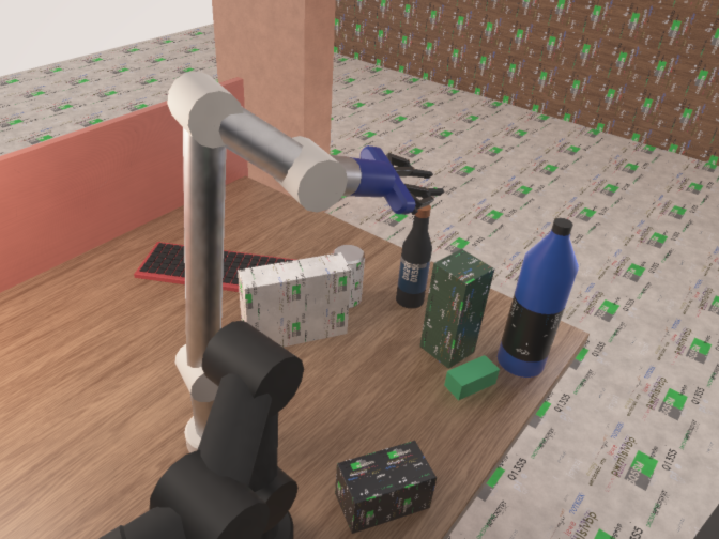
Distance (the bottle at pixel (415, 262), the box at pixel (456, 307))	0.174 metres.
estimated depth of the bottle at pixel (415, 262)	1.208 metres.
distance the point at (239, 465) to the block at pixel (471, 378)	0.605 metres.
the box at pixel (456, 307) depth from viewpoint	1.064 metres.
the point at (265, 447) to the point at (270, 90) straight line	2.317 metres.
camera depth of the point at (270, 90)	2.745 metres.
